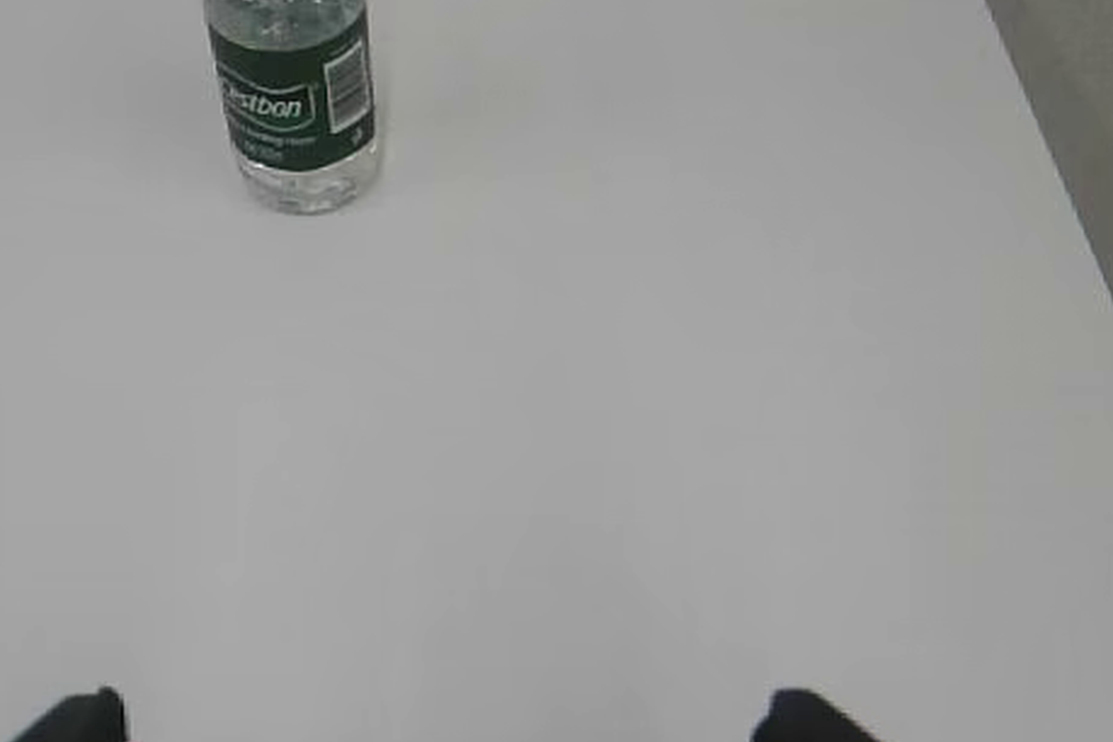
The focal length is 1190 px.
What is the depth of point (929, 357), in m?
0.424
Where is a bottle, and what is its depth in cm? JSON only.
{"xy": [292, 78], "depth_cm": 41.4}
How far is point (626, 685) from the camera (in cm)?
35.5
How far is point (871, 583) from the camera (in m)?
0.374
